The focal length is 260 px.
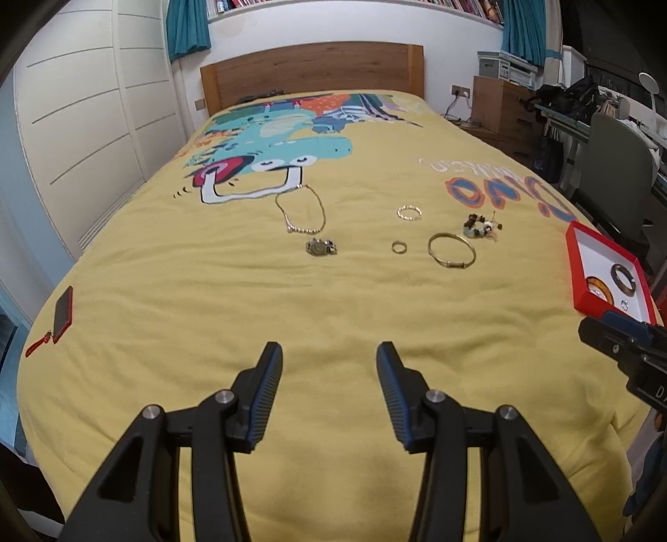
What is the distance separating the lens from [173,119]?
1321 millimetres

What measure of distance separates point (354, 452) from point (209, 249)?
337 mm

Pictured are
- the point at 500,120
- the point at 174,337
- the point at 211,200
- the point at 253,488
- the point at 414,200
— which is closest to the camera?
the point at 253,488

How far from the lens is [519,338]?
8.43 inches

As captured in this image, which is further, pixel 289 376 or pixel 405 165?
pixel 405 165

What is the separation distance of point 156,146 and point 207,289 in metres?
1.555

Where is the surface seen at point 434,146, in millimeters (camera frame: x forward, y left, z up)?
(657, -318, 409)

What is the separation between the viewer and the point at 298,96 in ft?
4.012

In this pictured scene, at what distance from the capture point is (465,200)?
402mm

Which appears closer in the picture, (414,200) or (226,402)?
(226,402)

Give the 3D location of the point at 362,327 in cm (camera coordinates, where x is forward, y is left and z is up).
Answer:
(24.9, -3.3, -4.7)

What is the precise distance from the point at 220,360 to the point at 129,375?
0.131 meters

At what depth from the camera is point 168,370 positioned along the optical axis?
0.750ft

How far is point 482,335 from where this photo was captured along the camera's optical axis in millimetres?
224

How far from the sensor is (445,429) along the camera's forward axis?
6.0 cm

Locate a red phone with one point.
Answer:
[63,313]

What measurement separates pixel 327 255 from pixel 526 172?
2.250 ft

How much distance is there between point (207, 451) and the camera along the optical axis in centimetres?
5.1
